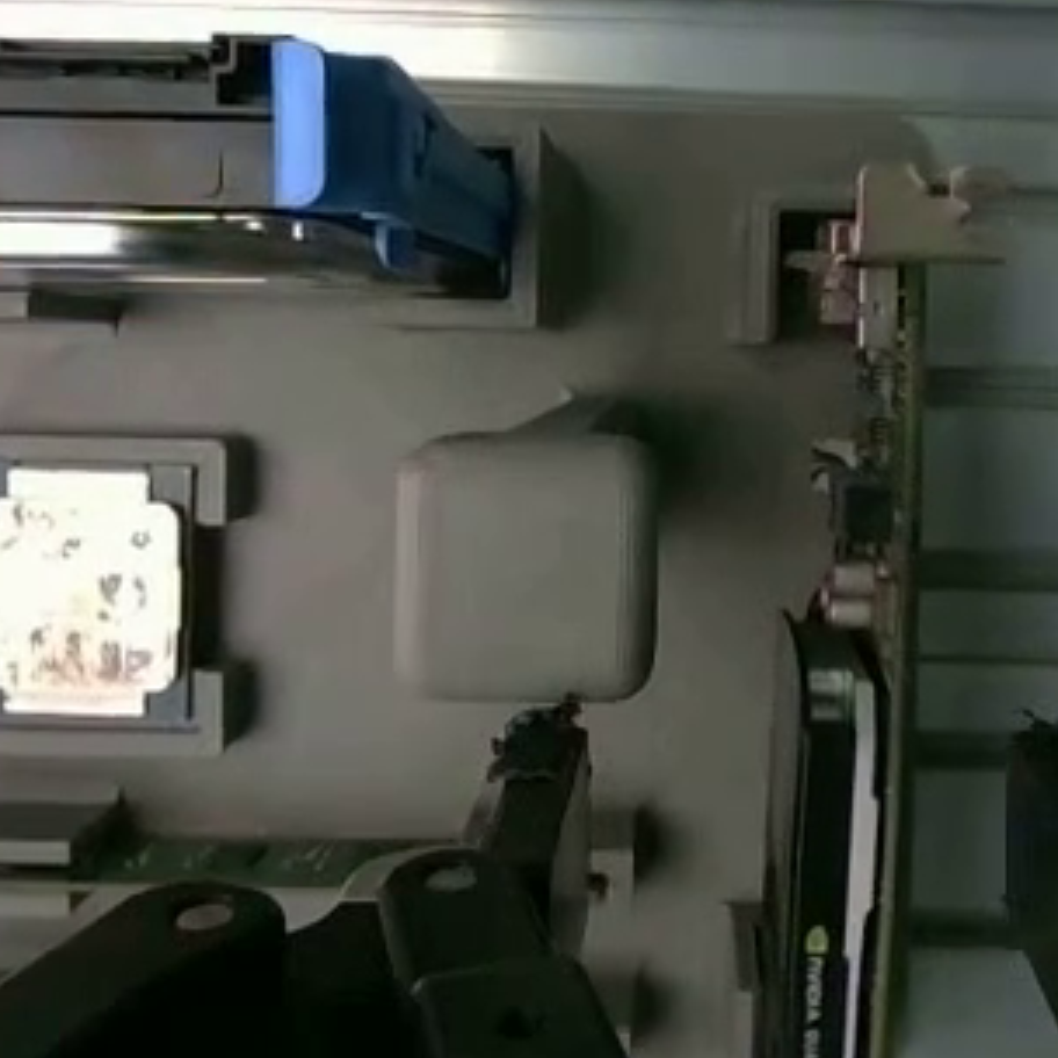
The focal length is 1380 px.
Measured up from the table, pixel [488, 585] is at 14.6cm.
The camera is 29.7cm above the table.
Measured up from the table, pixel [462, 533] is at 14.6cm.
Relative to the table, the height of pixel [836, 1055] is 7.8cm.
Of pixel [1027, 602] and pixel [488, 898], pixel [488, 898] is higher.
